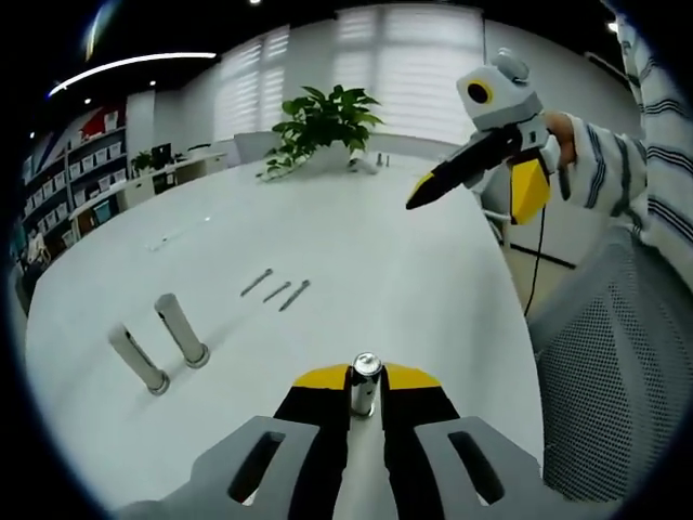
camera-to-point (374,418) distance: 0.131m
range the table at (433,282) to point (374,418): 0.179m
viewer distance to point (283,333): 0.189m
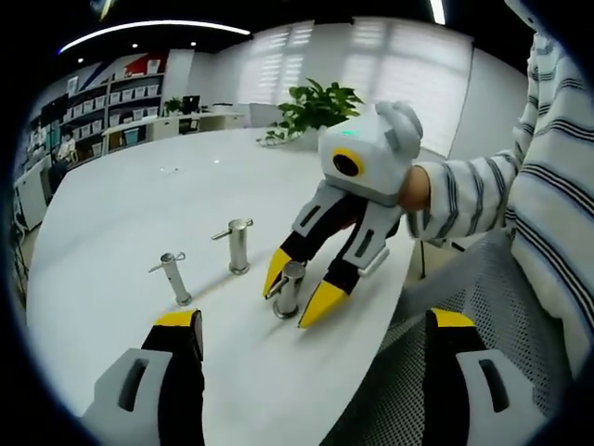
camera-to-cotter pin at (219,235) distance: 0.178m
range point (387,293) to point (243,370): 0.200m
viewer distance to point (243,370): 0.130m
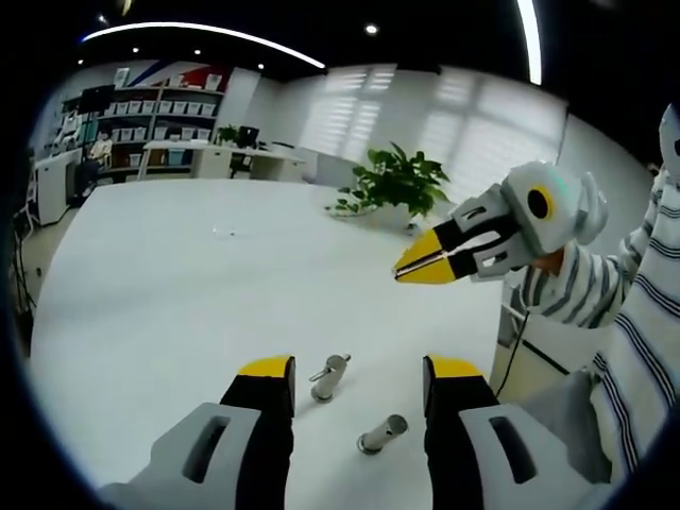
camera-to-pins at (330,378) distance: 0.191m
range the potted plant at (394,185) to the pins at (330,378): 0.805m
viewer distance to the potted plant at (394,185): 0.859m
